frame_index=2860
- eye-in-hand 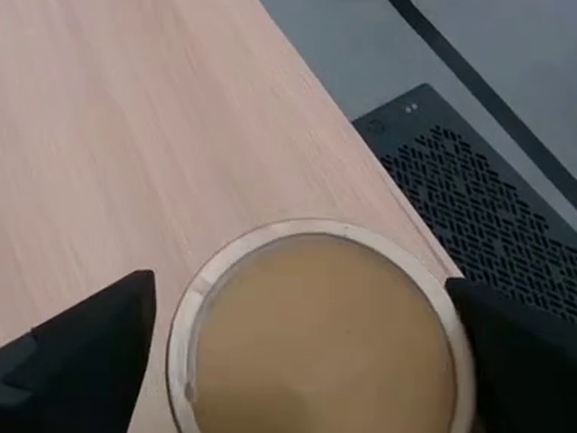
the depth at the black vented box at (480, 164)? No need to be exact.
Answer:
about 66 cm
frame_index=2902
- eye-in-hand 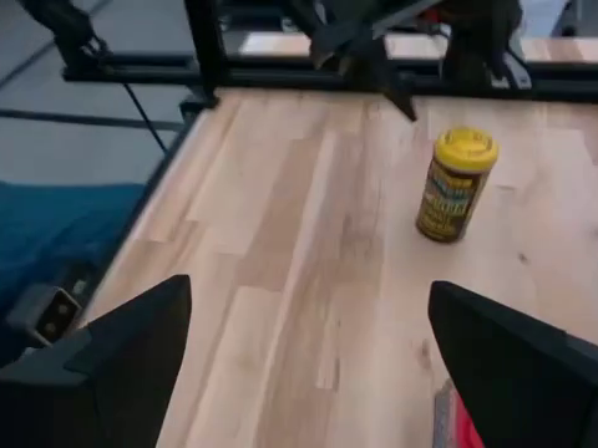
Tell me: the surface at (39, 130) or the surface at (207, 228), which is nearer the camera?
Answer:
the surface at (207, 228)
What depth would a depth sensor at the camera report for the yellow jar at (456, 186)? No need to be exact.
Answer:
about 35 cm
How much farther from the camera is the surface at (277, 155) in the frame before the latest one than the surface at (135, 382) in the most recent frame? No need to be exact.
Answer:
17 cm
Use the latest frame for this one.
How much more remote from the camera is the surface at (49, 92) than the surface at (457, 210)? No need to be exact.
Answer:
about 183 cm
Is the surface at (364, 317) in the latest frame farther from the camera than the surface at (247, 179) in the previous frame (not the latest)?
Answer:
yes
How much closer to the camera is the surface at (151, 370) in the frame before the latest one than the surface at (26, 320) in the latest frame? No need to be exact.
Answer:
12 cm
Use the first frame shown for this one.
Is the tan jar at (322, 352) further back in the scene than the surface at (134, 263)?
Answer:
no
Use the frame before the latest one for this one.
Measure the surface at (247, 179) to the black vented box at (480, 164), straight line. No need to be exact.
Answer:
about 51 cm
